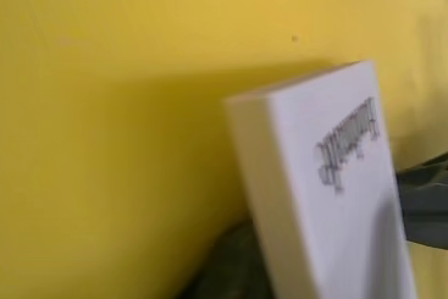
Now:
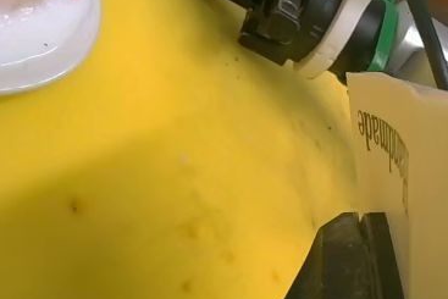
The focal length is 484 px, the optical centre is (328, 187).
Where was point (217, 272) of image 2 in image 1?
hidden
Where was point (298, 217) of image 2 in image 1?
out of view
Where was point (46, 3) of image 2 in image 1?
out of view
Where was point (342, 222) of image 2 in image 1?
on the gripper
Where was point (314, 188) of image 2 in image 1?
out of view
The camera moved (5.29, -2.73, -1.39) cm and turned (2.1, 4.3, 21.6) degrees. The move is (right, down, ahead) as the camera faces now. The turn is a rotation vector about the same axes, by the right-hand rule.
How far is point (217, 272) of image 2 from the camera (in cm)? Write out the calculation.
Same point in image 1: hidden, so can't triangulate
Depth ≈ 17.0 cm
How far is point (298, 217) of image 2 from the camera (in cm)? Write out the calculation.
Same point in image 1: out of view, so can't triangulate
Depth ≈ 23.3 cm
